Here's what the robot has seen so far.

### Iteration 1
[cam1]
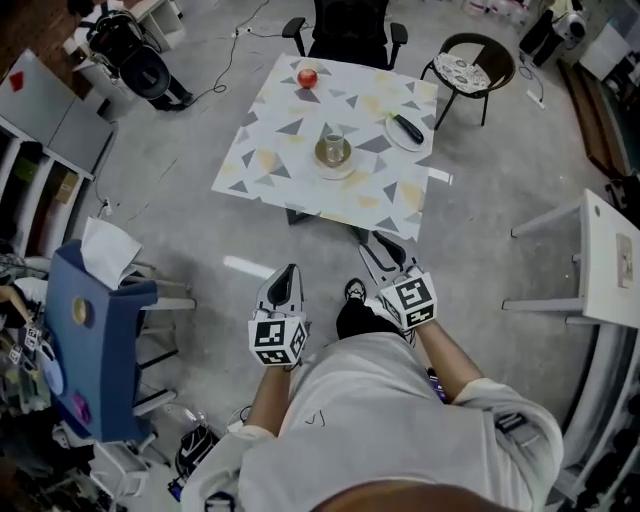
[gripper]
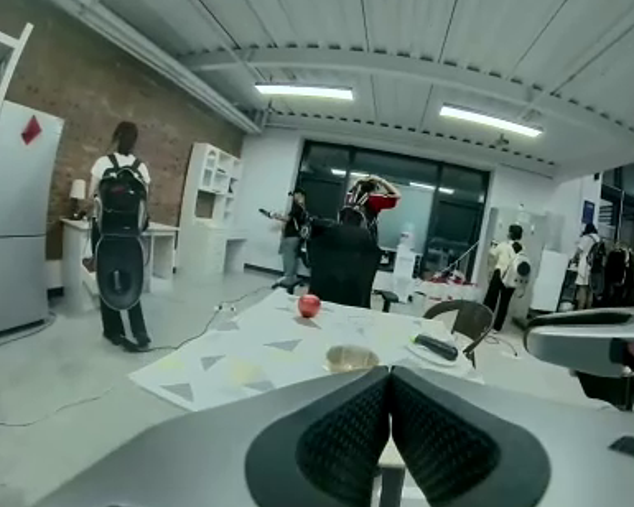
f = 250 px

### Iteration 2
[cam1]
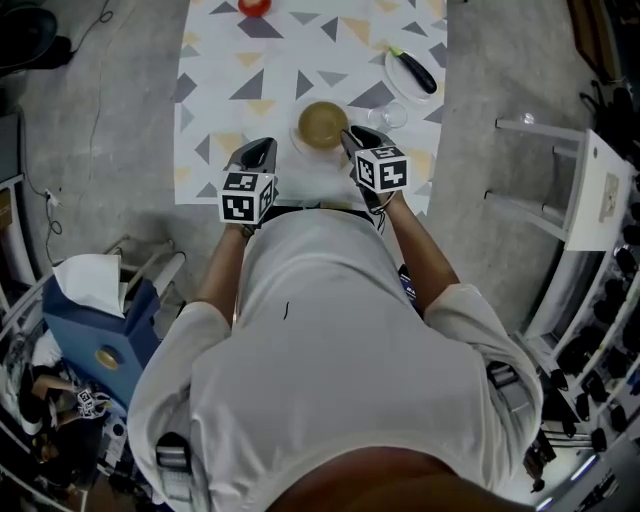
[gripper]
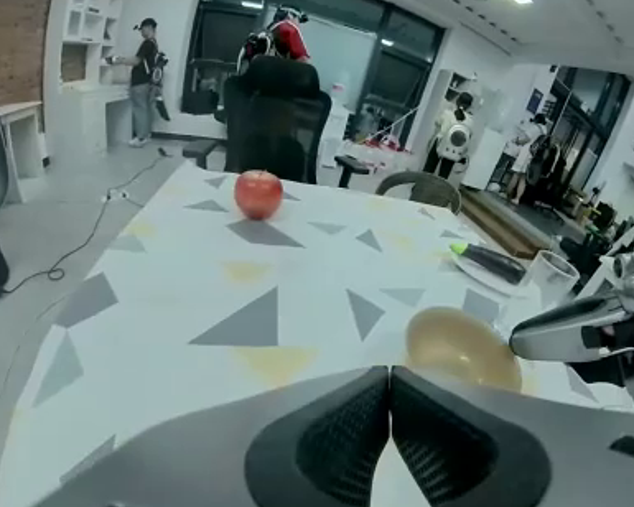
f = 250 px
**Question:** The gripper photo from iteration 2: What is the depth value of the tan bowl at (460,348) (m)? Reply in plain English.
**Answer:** 0.23m.

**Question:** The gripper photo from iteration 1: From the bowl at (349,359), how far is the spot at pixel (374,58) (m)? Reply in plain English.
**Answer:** approx 2.73m

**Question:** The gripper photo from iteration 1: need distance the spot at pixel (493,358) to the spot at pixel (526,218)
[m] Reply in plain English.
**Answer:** It comes to 2.40m.

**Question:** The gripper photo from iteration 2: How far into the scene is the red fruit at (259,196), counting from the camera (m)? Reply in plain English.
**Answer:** About 0.39m.

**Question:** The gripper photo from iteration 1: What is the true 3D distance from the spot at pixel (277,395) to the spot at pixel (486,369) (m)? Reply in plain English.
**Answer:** Looks like 2.50m.

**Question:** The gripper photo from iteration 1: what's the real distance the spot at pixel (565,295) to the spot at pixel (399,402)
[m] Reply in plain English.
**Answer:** 4.70m

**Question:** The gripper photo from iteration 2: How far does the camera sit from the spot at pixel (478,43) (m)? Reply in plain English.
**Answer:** About 2.48m.

